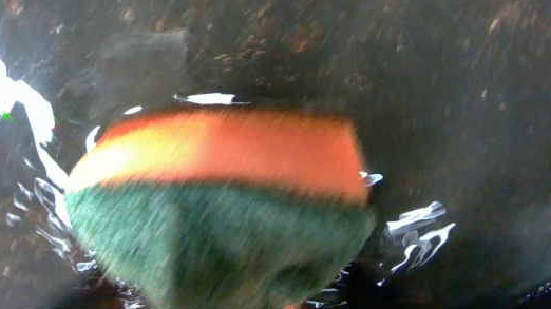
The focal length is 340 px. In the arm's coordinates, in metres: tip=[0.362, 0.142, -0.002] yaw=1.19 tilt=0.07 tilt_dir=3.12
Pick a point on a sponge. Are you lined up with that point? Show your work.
Sponge: at (221, 216)
Where the gripper would land: (228, 279)
Error right in the picture ≈ -0.001 m
Error up in the picture ≈ 0.034 m
Picture right, in the arm's axes = (cos(yaw), sin(yaw)) = (cos(1.19), sin(1.19)) = (0.372, 0.928)
Picture up, in the arm's axes = (-sin(yaw), cos(yaw)) = (-0.928, 0.372)
Move = error right * picture right + error up * picture up = -0.001 * (0.372, 0.928) + 0.034 * (-0.928, 0.372) = (-0.032, 0.012) m
New position = tip + move = (0.362, 0.142) + (-0.032, 0.012) = (0.330, 0.154) m
Distance to move = sqrt((-0.032)^2 + 0.012^2) = 0.034 m
Lined up (within 0.02 m)? 0.034 >= 0.02, so no
